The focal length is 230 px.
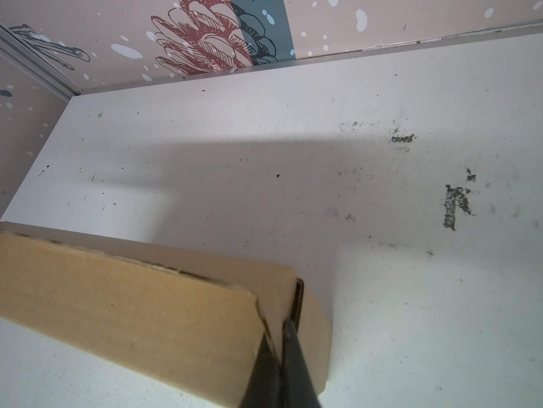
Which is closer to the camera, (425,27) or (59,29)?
(425,27)

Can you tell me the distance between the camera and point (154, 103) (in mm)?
478

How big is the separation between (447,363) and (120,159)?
0.551m

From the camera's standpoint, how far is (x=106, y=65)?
0.548 meters

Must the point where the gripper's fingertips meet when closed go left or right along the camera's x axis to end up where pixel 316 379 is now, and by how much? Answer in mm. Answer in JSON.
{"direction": "right", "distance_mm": 32}

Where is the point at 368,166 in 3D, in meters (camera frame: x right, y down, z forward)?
(0.120, -0.044, 0.279)

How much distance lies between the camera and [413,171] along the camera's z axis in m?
0.259

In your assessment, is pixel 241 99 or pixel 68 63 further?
pixel 68 63

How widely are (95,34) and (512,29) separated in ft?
2.351

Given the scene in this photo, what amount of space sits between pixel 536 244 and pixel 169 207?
433mm

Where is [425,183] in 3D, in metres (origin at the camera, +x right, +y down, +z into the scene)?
(0.172, -0.022, 0.250)

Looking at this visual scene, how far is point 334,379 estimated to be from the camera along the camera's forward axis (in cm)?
21.8

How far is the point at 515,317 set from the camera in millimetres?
189

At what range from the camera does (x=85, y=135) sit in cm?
52.5

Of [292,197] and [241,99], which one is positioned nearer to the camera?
[292,197]

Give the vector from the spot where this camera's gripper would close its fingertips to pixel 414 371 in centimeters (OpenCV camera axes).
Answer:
(12.5, 9.0, 10.5)

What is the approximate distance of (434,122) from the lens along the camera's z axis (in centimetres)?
27.0

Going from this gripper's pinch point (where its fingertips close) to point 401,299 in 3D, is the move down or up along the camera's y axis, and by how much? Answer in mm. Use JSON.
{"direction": "down", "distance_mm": 39}

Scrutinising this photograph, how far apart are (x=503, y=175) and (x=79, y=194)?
64.9 cm

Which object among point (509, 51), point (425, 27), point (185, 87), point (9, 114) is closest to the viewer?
point (509, 51)

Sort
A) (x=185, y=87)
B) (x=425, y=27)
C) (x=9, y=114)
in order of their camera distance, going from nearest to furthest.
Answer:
(x=425, y=27) < (x=185, y=87) < (x=9, y=114)

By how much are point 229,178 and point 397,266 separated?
0.242 meters

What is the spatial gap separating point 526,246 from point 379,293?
0.136m

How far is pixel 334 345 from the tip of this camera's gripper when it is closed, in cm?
16.7

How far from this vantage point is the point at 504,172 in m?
0.227

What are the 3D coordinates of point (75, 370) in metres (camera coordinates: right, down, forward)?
(-0.260, 0.207, 0.318)

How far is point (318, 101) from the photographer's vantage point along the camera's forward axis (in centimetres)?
34.0
